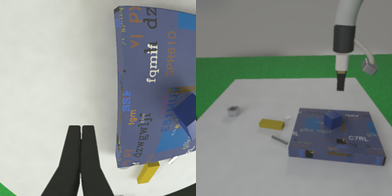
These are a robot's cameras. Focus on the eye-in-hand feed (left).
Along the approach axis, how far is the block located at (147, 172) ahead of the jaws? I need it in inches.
2.3
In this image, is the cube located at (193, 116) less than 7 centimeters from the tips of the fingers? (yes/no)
No.
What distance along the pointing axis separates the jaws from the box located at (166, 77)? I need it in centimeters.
4.9
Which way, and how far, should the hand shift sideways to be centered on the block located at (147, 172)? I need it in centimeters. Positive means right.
12.5
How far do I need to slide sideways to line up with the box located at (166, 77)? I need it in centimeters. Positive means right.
8.3
